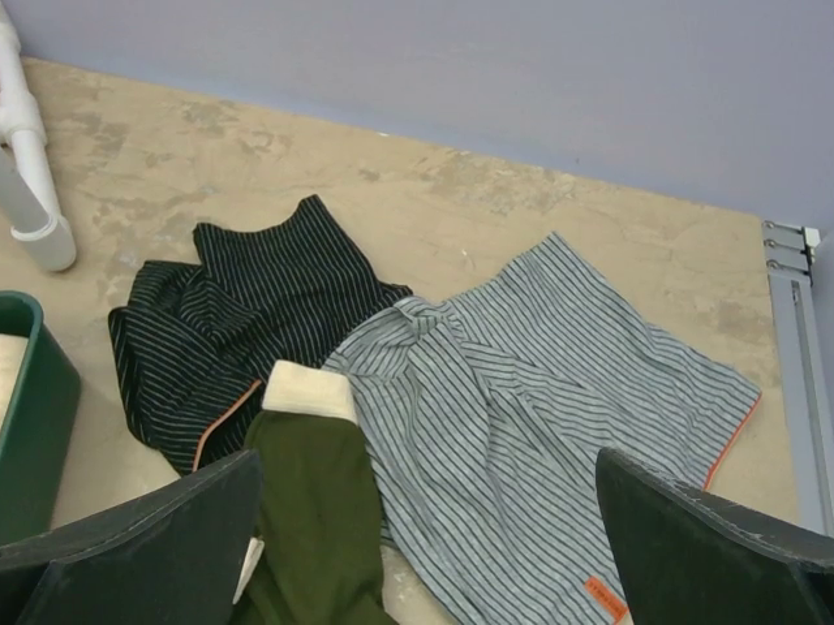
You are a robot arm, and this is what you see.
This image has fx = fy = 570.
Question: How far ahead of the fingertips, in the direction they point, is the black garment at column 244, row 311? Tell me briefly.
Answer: Approximately 25.2 cm.

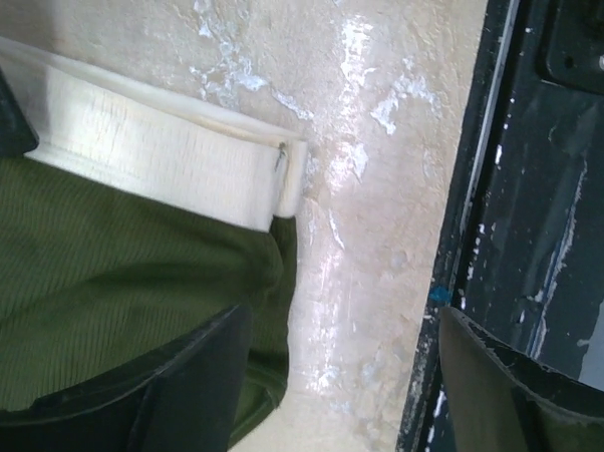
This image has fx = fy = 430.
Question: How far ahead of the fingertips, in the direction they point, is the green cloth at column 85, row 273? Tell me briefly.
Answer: Approximately 3.2 cm.

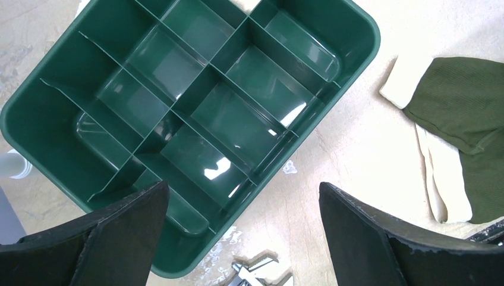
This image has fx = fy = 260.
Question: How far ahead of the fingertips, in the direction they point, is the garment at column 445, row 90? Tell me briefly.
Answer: Approximately 16.9 cm.

